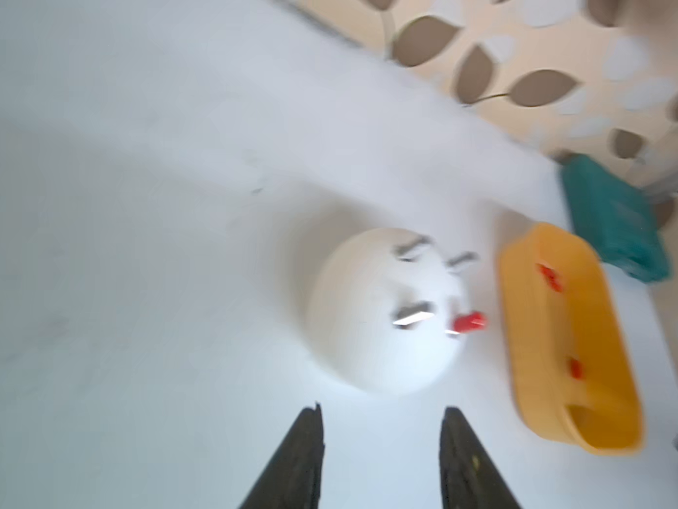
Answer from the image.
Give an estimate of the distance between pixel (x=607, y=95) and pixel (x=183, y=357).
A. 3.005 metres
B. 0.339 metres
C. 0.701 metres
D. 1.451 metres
C
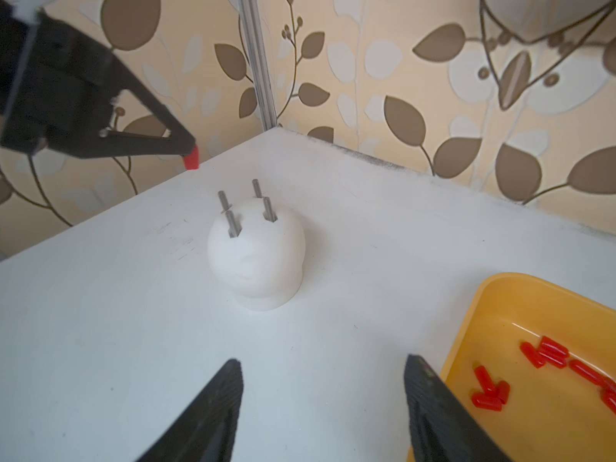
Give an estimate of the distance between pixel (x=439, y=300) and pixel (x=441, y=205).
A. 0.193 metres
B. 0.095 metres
A
